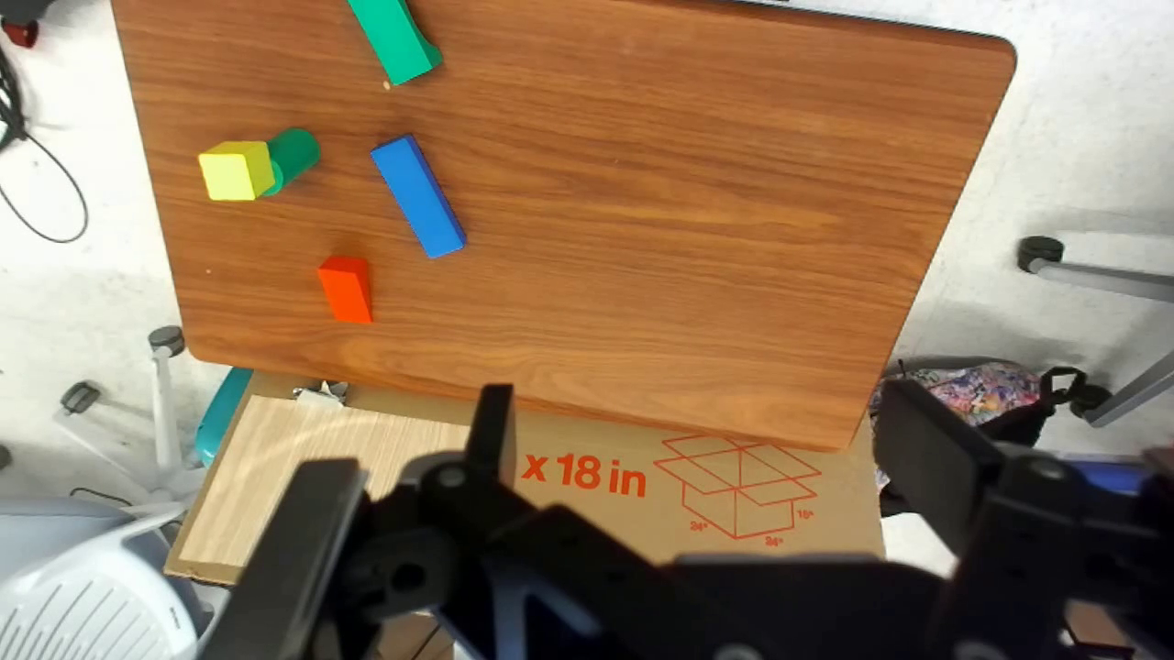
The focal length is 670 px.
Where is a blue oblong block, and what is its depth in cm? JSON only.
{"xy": [419, 196], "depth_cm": 49.3}
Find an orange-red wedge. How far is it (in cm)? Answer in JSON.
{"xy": [348, 289], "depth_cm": 54.2}
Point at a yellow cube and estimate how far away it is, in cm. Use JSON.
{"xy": [237, 171], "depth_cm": 42.2}
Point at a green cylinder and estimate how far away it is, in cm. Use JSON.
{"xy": [295, 155], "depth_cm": 46.8}
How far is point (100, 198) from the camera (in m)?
1.385
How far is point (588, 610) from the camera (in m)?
0.078
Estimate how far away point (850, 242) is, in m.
0.491
